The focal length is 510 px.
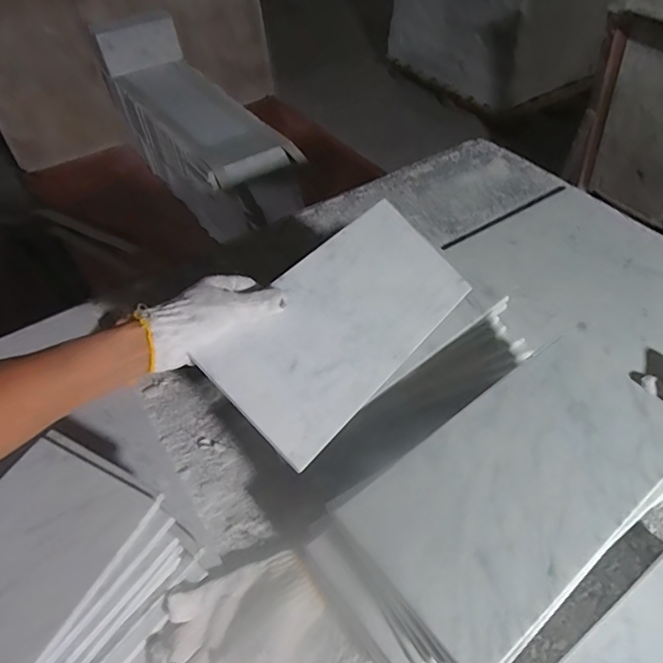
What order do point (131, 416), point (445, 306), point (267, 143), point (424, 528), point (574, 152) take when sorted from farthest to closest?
point (574, 152) > point (267, 143) > point (131, 416) > point (445, 306) > point (424, 528)

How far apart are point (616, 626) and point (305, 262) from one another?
1.483 ft

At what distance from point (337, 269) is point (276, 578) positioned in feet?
1.061

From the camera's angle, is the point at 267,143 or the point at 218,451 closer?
the point at 218,451

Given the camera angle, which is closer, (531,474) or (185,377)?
(531,474)

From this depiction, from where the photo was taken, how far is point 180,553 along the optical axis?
0.498 metres

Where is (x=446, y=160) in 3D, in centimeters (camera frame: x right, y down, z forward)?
(23.8, -35.3, 105.7)

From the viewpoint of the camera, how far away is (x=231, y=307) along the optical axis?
0.473 m

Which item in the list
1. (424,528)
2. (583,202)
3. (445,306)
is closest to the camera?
(424,528)

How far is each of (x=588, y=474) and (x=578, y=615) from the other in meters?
0.161

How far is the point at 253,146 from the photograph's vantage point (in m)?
1.654

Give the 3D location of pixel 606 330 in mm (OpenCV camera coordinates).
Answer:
(405, -1, 756)

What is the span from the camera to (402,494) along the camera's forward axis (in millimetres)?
423

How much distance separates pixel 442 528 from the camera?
41.1 cm

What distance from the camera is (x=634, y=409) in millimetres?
481

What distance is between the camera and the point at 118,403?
672 mm

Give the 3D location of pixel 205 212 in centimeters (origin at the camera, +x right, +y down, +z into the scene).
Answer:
(-43.5, -40.9, 177.1)

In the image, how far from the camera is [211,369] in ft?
1.528

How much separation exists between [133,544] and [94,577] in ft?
0.126

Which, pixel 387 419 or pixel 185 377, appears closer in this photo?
pixel 387 419

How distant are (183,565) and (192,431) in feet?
0.576

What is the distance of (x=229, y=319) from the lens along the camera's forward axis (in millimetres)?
470

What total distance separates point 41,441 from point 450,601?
42.4cm
